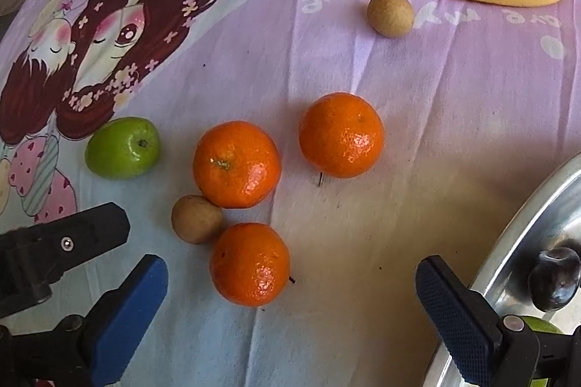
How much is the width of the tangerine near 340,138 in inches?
1.4 in
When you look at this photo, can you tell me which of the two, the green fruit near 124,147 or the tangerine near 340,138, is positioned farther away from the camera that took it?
the green fruit
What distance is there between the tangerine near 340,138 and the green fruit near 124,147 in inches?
4.4 in
